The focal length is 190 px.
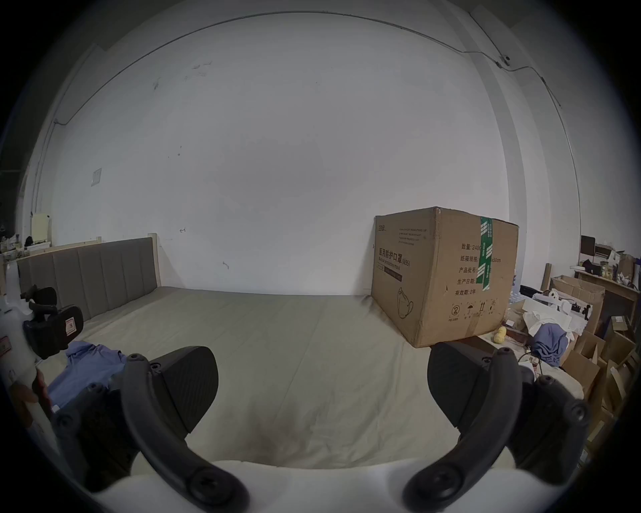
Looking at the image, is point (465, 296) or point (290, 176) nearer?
point (465, 296)

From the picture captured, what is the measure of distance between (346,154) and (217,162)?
816 millimetres

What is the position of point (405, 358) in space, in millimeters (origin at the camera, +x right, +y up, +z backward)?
(280, -331, -525)

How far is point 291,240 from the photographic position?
1111 millimetres

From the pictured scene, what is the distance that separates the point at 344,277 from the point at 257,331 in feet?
2.113

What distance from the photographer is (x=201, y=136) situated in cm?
96.4

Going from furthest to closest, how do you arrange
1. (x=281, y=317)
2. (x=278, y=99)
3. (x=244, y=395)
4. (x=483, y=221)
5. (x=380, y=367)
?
1. (x=278, y=99)
2. (x=281, y=317)
3. (x=483, y=221)
4. (x=380, y=367)
5. (x=244, y=395)

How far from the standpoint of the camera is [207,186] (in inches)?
40.40

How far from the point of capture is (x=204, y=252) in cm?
108.5

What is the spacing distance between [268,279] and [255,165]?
0.703m

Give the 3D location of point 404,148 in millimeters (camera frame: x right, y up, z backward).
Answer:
(556, 718, -1049)

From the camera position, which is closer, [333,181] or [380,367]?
[380,367]

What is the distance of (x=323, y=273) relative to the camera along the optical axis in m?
1.151

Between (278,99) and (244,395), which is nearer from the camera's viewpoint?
(244,395)

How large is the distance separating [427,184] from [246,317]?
1334 mm

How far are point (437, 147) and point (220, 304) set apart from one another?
1.718m

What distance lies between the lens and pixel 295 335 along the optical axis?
66.7 centimetres

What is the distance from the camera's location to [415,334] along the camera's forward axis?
0.593 m

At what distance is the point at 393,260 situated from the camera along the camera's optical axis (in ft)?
2.783

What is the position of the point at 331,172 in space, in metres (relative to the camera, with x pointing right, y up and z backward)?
(0.065, 0.502, -1.064)

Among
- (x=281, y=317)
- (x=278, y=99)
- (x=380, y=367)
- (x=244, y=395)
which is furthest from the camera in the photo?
(x=278, y=99)

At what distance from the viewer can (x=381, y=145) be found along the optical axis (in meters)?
1.044

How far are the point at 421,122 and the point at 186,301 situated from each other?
190.8 centimetres
